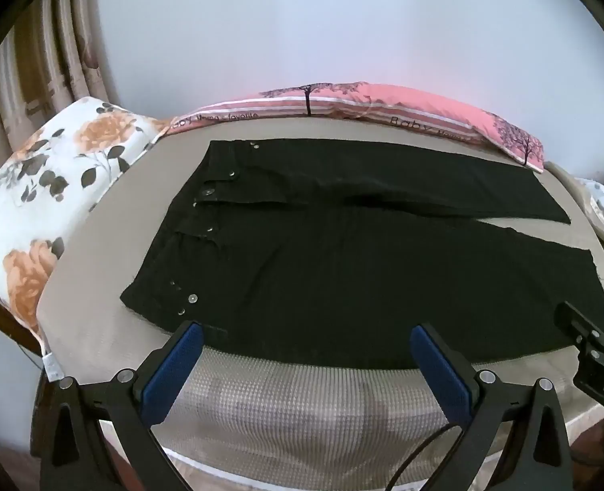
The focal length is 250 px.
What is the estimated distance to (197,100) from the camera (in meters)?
0.671

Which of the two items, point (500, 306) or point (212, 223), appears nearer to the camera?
point (500, 306)

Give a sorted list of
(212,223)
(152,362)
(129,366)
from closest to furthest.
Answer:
1. (152,362)
2. (129,366)
3. (212,223)

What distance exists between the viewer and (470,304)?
199 mm

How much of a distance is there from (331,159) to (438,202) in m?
0.162

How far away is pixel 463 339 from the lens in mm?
182

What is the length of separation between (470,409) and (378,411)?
12.6cm

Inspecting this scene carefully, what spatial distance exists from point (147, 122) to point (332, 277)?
0.621 meters

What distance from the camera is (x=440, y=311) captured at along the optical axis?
0.201m

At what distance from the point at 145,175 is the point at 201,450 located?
482 mm

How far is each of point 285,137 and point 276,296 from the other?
0.343 meters

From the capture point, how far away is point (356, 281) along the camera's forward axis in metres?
0.230

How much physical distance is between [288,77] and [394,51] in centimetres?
31.0

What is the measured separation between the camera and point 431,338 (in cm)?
8.6

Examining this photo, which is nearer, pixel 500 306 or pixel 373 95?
pixel 500 306

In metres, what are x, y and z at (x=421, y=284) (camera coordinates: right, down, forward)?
(0.117, 0.038, 0.220)

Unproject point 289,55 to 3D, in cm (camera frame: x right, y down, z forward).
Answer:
(-3.7, -53.1, 54.6)

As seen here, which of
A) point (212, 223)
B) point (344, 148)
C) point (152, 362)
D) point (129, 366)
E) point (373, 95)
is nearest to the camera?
point (152, 362)

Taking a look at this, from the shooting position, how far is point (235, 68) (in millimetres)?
588

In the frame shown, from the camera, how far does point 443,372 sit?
7.1 cm

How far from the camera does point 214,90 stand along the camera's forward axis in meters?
0.643

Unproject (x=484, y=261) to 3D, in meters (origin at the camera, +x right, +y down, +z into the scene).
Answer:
(0.208, 0.017, 0.227)

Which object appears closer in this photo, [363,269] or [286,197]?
[363,269]
